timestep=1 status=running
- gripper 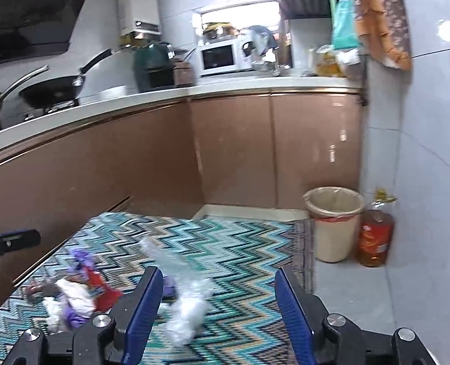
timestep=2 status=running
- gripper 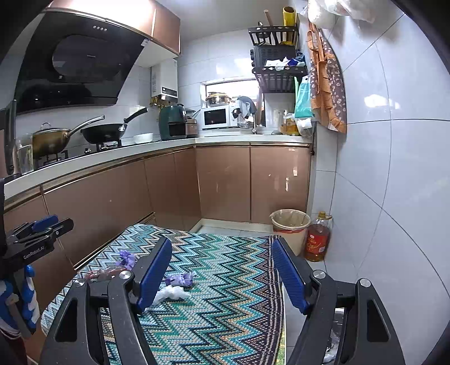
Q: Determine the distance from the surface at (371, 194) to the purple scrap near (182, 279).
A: 71.7 cm
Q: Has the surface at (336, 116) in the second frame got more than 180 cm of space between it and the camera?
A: No
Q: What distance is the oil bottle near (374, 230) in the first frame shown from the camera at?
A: 92.4 cm
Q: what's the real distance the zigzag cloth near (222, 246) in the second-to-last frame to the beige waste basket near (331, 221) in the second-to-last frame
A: 64.1 cm
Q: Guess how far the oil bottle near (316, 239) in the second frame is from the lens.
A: 97.6 cm
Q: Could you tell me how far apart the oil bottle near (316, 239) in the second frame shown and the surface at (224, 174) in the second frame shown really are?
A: 85.0 cm
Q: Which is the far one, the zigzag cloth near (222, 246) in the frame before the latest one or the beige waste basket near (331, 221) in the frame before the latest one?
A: The beige waste basket
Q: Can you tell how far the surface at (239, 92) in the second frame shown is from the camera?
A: 171.4 cm
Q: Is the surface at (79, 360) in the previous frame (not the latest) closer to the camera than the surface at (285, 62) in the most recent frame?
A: Yes
